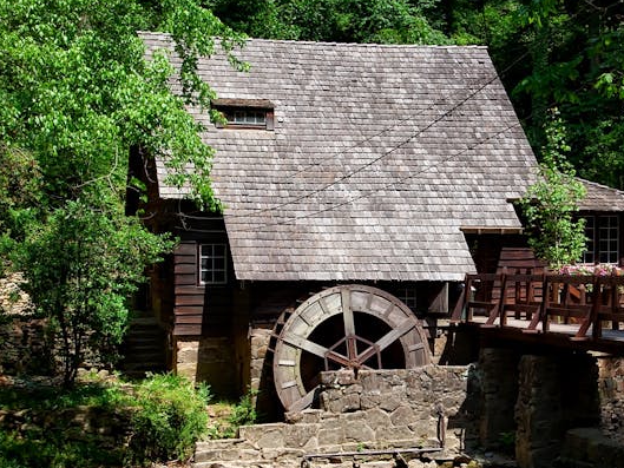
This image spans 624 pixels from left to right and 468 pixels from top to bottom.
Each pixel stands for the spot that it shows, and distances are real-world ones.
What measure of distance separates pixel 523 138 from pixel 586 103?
643 centimetres

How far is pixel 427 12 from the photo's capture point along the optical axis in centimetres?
3118

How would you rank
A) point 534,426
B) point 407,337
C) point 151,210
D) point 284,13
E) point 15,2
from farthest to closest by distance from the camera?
point 284,13, point 151,210, point 407,337, point 534,426, point 15,2

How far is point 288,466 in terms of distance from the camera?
53.0 feet

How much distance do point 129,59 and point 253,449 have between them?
6875mm

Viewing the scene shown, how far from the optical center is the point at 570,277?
14857mm

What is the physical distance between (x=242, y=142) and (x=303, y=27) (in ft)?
35.2

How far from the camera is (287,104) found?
70.4ft

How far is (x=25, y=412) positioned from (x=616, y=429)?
9.92 m

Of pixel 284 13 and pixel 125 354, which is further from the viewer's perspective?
pixel 284 13

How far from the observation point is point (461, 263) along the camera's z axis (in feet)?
61.7

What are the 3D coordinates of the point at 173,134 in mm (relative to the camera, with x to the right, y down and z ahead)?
(-2053, -1477, 14561)

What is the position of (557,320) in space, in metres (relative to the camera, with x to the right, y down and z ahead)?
(4.63, 1.62, 17.69)

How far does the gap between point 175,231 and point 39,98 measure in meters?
6.98

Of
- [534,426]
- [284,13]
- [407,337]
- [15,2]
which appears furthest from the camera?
[284,13]

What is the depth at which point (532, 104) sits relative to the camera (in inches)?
1180

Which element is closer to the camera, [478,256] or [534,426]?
[534,426]

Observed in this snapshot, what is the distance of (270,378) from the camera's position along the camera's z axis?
18.3 meters

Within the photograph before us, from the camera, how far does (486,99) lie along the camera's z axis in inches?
885

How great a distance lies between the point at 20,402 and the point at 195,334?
153 inches

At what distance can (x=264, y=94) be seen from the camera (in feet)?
70.5

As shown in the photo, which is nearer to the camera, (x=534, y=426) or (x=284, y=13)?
(x=534, y=426)

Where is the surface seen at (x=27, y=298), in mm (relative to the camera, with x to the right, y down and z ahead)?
(-6618, 1530, 22752)
